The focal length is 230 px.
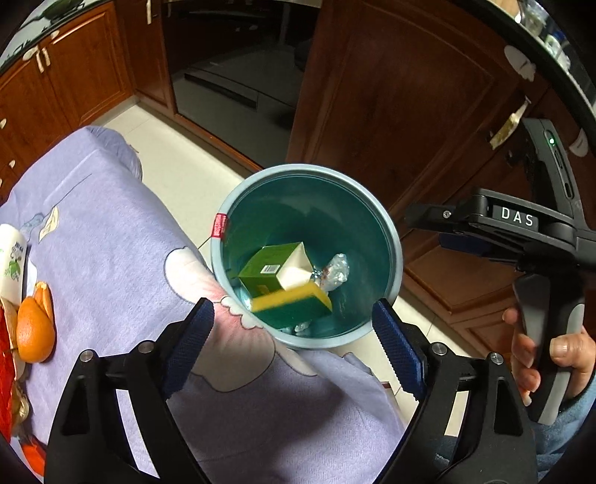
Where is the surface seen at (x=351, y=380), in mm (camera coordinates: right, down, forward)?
(72, 162, 228)

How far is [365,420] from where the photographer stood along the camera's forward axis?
0.449 feet

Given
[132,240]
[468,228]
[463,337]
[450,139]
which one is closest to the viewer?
[468,228]

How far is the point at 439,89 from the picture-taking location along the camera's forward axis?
23.3 cm

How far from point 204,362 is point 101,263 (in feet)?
0.42

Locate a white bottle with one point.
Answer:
(13,260)

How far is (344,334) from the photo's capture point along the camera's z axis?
0.731ft

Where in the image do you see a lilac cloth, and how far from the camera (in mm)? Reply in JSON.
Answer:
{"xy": [111, 238], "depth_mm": 165}

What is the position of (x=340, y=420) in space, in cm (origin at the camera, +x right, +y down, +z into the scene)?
(3.8, 13.7, 13.5)

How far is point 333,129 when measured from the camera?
0.43 metres

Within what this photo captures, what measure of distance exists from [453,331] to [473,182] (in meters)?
0.67

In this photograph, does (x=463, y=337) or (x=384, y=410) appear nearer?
(x=384, y=410)

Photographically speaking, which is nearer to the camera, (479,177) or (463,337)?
(479,177)

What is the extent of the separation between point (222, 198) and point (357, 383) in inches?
28.11

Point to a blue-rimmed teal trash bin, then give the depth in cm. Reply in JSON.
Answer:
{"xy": [391, 238], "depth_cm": 28.5}

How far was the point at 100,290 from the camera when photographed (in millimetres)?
145

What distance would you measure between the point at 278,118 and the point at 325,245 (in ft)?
1.10

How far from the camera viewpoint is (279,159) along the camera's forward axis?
2.044 ft

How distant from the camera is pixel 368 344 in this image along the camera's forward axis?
0.63m

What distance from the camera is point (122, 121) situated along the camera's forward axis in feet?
2.90
